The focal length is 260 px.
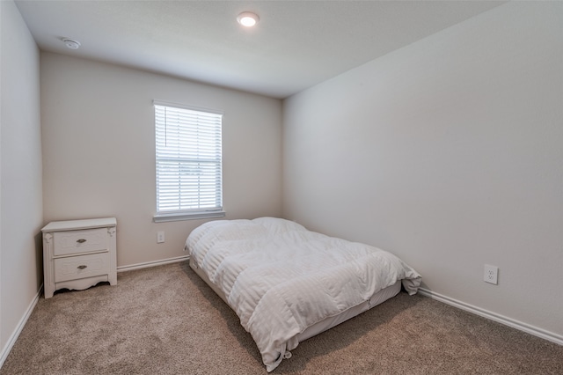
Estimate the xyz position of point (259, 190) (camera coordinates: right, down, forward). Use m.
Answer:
(-0.33, 0.05, 3.96)

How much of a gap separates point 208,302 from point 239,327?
505mm

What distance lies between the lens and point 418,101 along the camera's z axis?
2385 mm

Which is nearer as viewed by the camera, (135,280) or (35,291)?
(35,291)

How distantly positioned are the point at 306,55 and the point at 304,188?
1.76 meters

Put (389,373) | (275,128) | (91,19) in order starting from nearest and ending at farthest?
(389,373) → (91,19) → (275,128)

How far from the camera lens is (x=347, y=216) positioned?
3.08m

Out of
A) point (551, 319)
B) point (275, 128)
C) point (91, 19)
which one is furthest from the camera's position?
point (275, 128)

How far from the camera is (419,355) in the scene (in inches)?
62.9

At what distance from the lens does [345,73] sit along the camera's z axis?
3053mm

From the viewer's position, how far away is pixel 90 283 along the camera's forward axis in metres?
2.50

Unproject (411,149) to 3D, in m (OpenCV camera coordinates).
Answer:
(1.22, -0.36, 2.45)

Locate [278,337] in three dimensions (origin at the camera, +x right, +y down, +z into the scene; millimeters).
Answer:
(-17, 843, 1468)

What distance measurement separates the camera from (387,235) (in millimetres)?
2662

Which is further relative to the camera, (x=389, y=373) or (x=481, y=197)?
(x=481, y=197)

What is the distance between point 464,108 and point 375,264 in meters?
1.44

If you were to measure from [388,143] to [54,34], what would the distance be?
3186mm

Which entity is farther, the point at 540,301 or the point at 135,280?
the point at 135,280

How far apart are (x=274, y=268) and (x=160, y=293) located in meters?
1.28

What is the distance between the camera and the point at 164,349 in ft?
5.46

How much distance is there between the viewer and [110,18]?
79.2 inches

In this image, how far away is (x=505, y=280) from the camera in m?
1.92

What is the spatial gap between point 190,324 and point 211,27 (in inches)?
91.9
